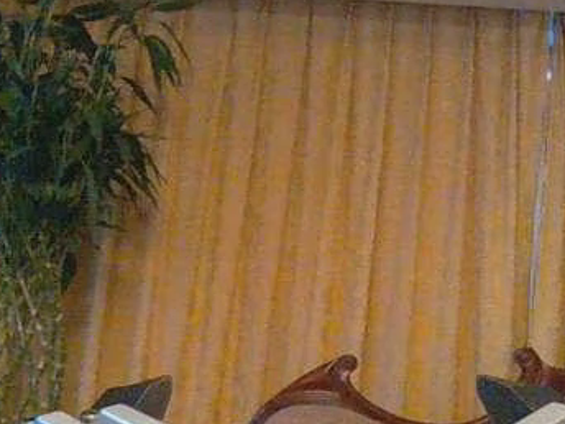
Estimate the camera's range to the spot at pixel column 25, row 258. 199.0 centimetres
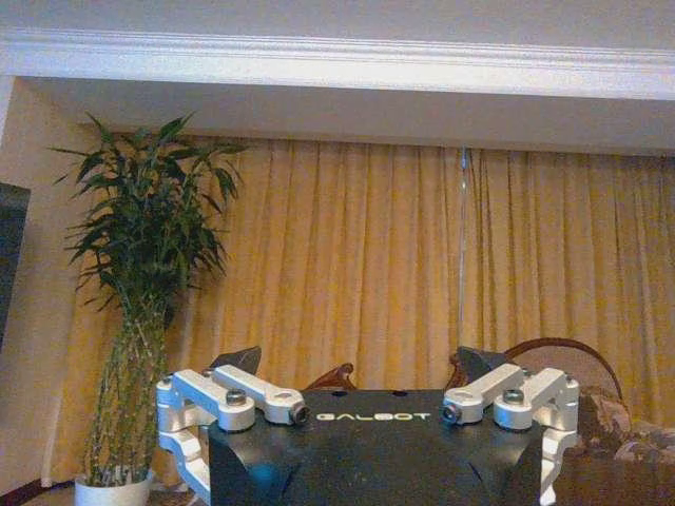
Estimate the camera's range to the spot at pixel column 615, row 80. 205.8 centimetres
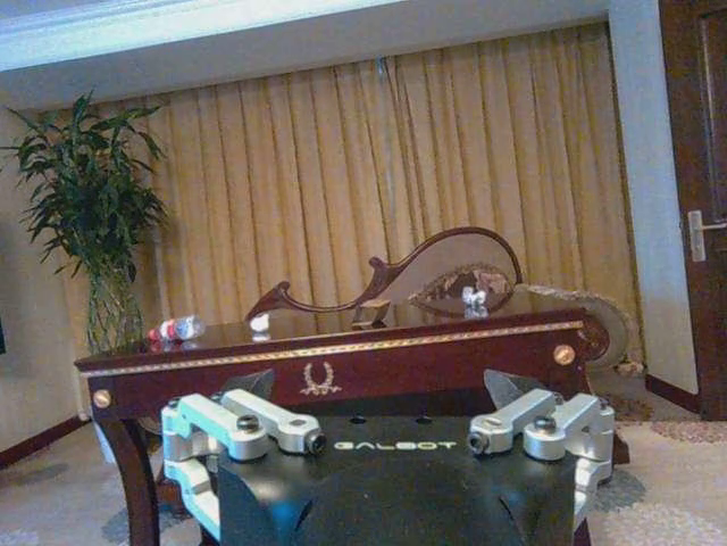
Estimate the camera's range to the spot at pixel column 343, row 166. 312.2 centimetres
